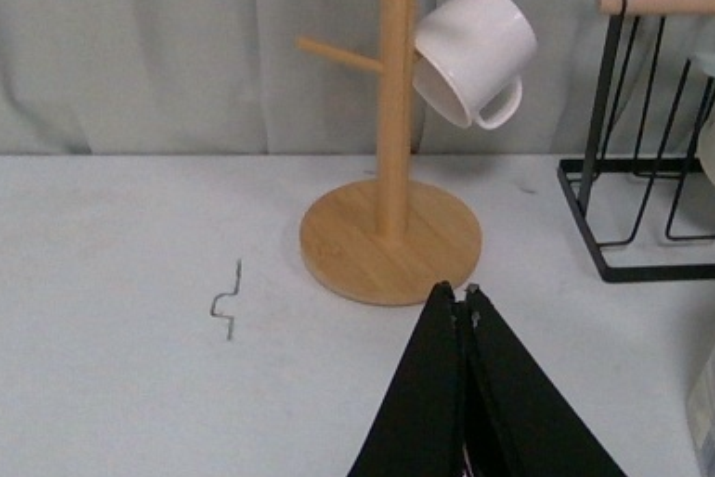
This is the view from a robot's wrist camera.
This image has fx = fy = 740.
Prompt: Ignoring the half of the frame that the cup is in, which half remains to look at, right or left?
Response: left

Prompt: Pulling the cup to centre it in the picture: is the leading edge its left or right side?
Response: left

